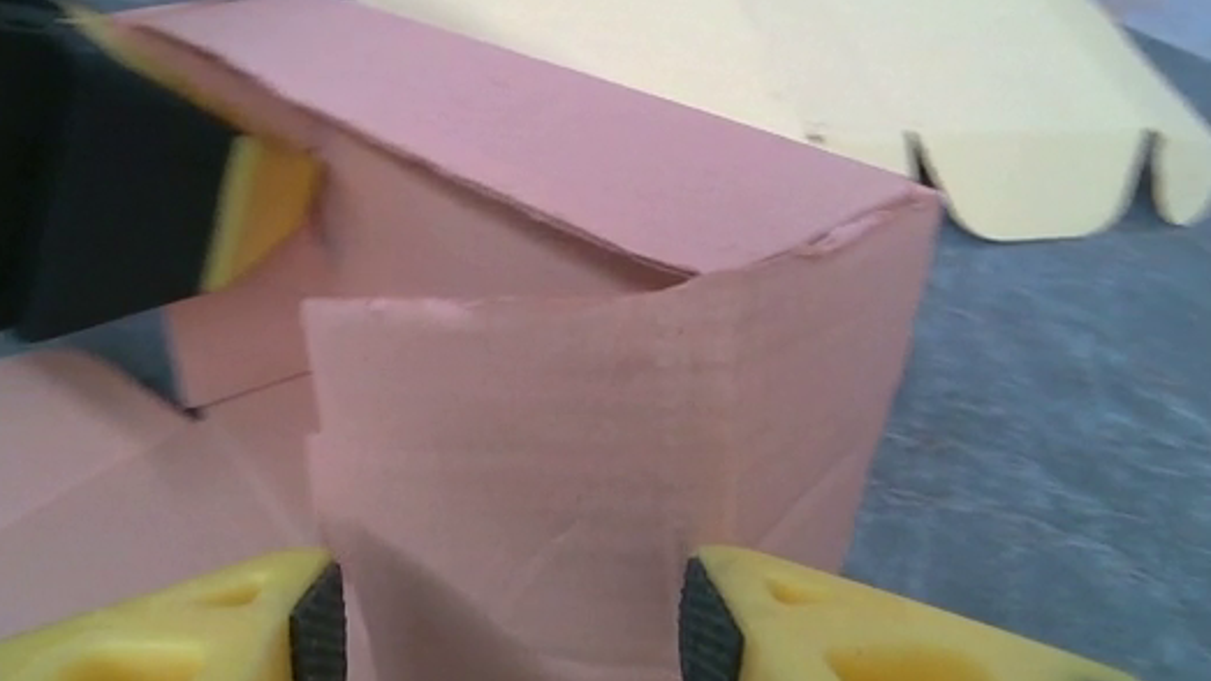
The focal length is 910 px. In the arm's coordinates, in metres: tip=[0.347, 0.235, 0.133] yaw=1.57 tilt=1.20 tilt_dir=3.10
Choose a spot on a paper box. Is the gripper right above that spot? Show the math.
Paper box: pixel (901, 40)
Where the gripper would land: below the picture
Offset right in the picture ≈ 0.155 m
Offset up in the picture ≈ 0.245 m
Picture right, in the arm's axes = (cos(yaw), sin(yaw)) = (cos(1.57), sin(1.57)) = (0.001, 1.000)
Picture up, in the arm's axes = (-sin(yaw), cos(yaw)) = (-1.000, 0.001)
Move = offset right · picture right + offset up · picture up = 0.155 · (0.001, 1.000) + 0.245 · (-1.000, 0.001) = (-0.245, 0.155) m
New position = tip + move = (0.347, 0.235) + (-0.245, 0.155) = (0.102, 0.390) m
Distance to move = √((-0.245)² + 0.155²) = 0.290 m
Lined up (within 0.02 m)? 0.290 ≥ 0.02, so no
